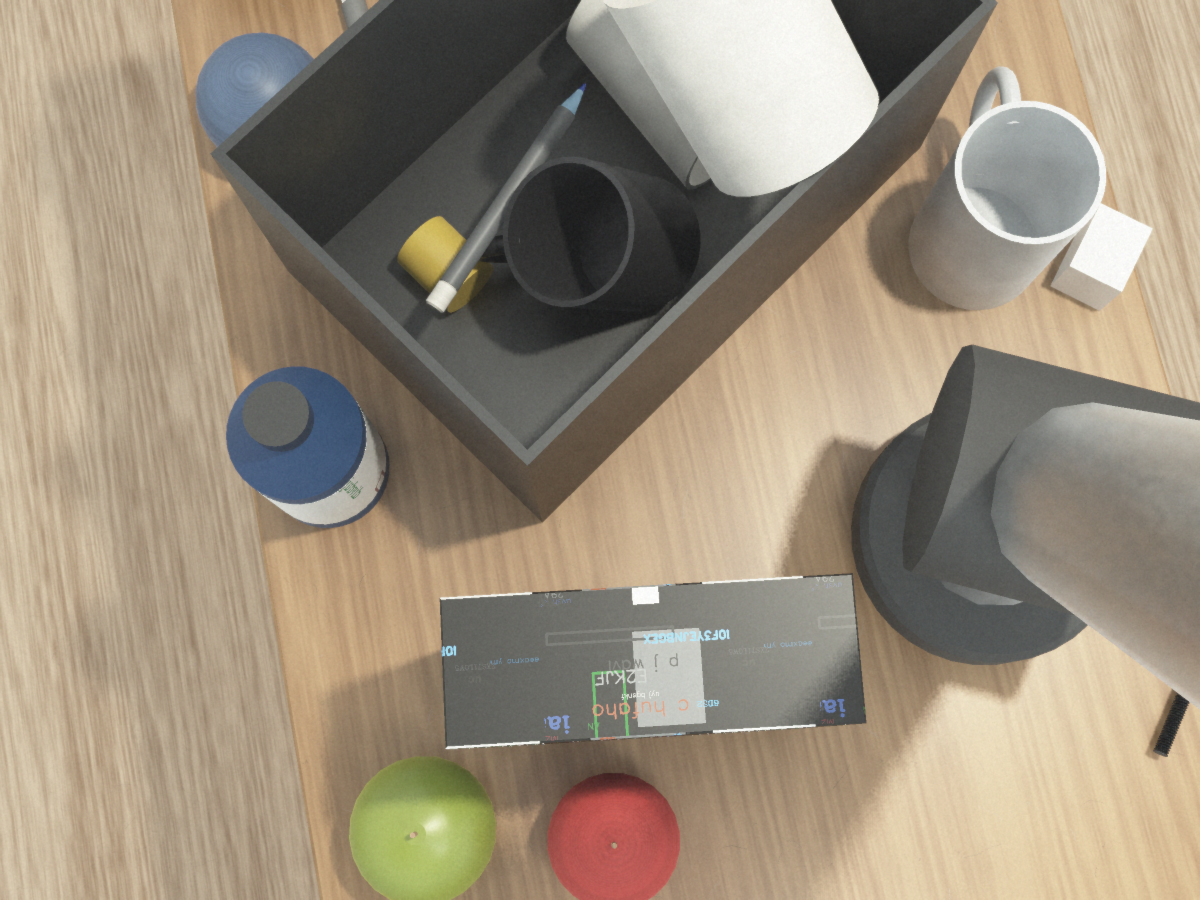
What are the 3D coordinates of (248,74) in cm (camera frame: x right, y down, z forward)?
(-18.2, -19.5, 78.7)

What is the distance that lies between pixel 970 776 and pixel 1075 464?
0.325m

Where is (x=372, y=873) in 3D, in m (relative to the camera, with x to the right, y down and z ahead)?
(-0.109, 0.203, 0.727)

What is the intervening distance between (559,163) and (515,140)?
0.382 feet

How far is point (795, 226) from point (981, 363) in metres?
0.131

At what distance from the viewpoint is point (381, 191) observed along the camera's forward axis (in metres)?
0.846

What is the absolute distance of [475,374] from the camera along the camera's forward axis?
2.713 ft

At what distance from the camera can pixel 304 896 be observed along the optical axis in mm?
1377

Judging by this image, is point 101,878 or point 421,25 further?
point 101,878

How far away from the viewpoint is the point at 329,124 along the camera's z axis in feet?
2.404

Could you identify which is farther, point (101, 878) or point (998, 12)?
point (101, 878)

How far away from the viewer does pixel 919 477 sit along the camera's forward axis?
0.697 meters

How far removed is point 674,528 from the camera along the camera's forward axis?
2.670 ft

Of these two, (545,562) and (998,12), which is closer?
(545,562)

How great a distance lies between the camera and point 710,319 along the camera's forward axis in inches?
28.92

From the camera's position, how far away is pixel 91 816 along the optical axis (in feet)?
4.562

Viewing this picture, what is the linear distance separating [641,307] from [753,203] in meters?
0.101

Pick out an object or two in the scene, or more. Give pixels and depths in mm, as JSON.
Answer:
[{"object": "pen", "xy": [501, 204], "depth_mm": 769}, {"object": "bottle", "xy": [308, 447], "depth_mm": 702}]
